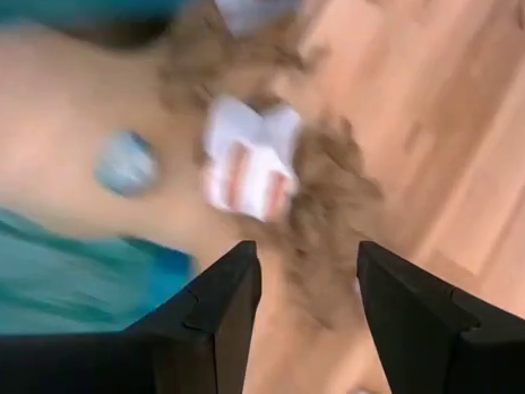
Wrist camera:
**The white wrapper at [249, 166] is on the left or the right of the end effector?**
Pretty sure it's left.

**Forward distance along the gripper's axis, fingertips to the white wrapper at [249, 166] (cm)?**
13.8 centimeters forward.

